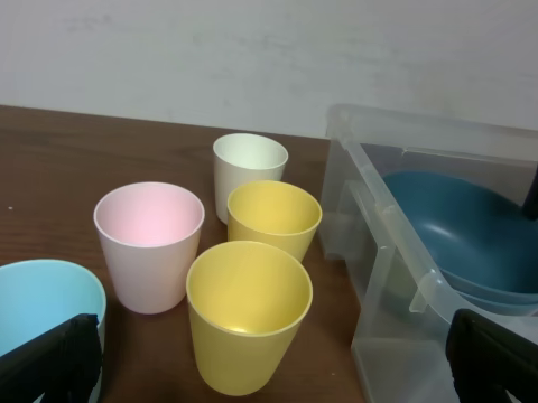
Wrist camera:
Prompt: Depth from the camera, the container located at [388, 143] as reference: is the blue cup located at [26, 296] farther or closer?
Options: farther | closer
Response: closer

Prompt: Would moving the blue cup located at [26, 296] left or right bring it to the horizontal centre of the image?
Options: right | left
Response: right

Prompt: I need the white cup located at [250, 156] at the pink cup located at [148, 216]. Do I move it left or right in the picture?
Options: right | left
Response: left

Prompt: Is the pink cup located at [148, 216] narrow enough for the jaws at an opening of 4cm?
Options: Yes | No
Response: No

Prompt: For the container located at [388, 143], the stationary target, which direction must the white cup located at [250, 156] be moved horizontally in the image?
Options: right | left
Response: right

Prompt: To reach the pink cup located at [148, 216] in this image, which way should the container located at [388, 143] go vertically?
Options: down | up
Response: down

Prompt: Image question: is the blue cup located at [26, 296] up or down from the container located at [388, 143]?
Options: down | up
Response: down

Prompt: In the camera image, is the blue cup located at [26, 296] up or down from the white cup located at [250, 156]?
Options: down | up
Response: down

